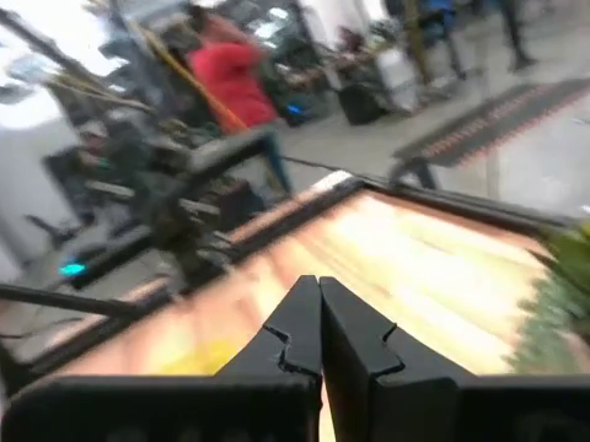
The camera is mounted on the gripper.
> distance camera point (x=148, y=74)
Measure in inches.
About 50.3 inches
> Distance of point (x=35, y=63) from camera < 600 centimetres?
Yes
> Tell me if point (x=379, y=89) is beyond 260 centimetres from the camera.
Yes
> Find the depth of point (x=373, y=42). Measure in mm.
About 4728 millimetres
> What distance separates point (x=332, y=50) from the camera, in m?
About 5.218 metres
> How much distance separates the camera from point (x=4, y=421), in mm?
About 36 millimetres
